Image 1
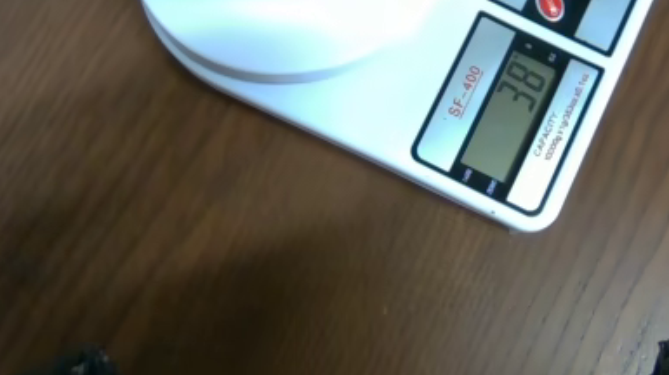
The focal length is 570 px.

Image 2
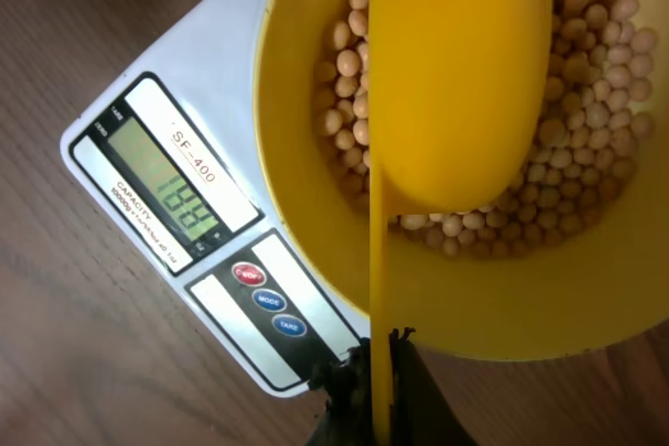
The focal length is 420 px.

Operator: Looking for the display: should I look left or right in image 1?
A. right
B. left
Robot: A
